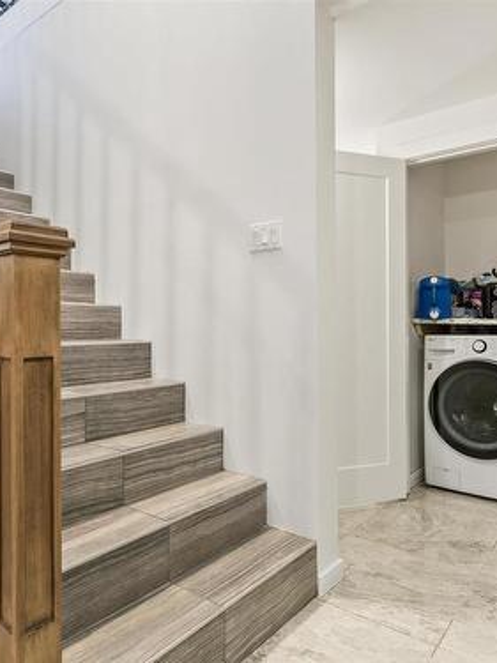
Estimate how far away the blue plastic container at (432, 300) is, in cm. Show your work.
Opposite edges: (434, 275), (434, 320)
True size ≈ 27.8 cm
Apparent size = 320 - 275 = 45 px
Focal length ≈ 500 px
Distance = focal length × true size / apparent size = 500 × 27.8 / 45 = 308.9 cm
